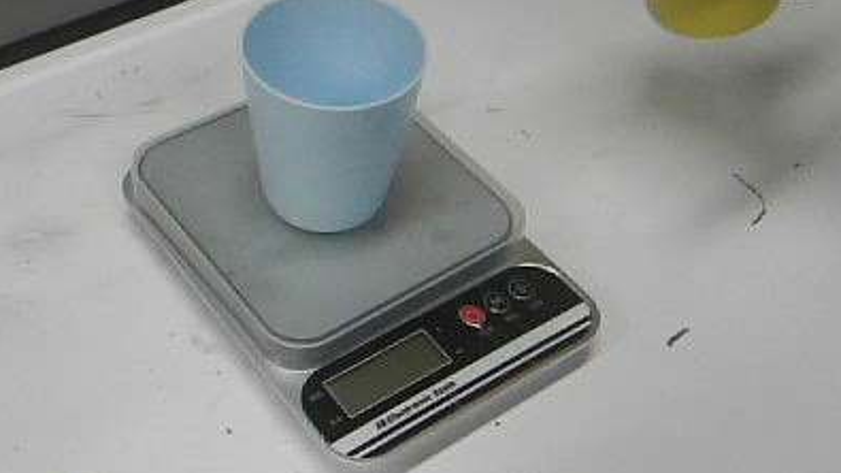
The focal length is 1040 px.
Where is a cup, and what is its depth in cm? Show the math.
Location: (335, 58)
Opposite edges: (250, 110), (411, 110)
Size in the image = 411 - 250 = 161 px
Actual size ≈ 6.5 cm
Depth = focal length × actual size / size in the image = 1040 × 6.5 / 161 = 42.0 cm
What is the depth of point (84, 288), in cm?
49.1
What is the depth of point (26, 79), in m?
0.583
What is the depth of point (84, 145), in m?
0.552
